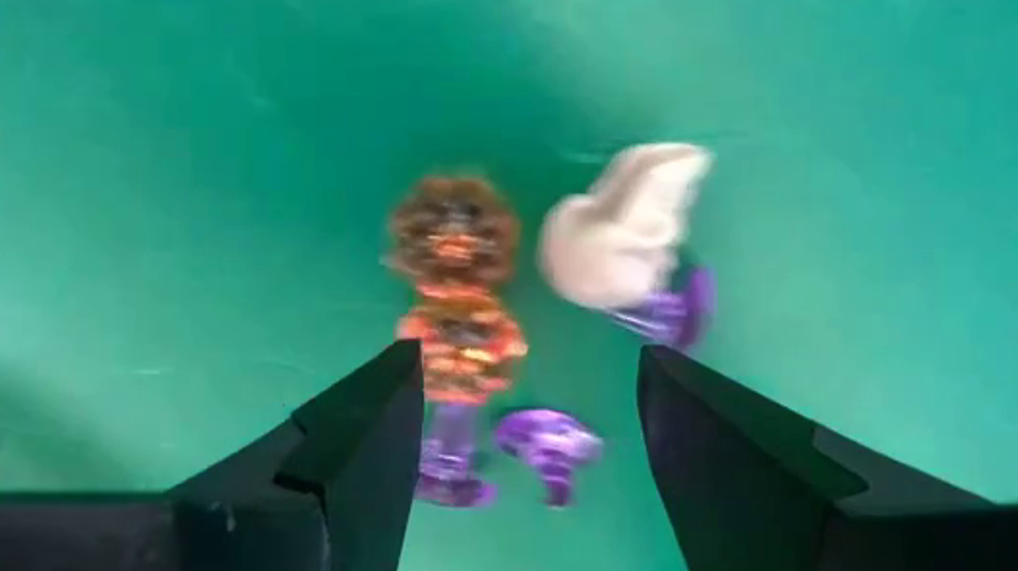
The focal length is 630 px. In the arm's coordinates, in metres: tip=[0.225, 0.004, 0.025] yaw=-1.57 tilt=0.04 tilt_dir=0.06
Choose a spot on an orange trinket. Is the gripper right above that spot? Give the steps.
Orange trinket: at (455, 289)
Where the gripper would land: (529, 333)
Offset right in the image ~ -0.014 m
Offset up in the image ~ 0.012 m
Image right, in the arm's axes = (cos(yaw), sin(yaw)) = (cos(-1.57), sin(-1.57)) = (0.001, -1.000)
Image up, in the arm's axes = (-sin(yaw), cos(yaw)) = (1.000, 0.001)
Move = offset right * image right + offset up * image up = -0.014 * (0.001, -1.000) + 0.012 * (1.000, 0.001) = (0.012, 0.014) m
Target = tip + move = (0.225, 0.004) + (0.012, 0.014) = (0.237, 0.018) m
Length of the move = sqrt(0.012**2 + 0.014**2) = 0.018 m
Lined up (within 0.02 m)? 0.018 < 0.02, so yes
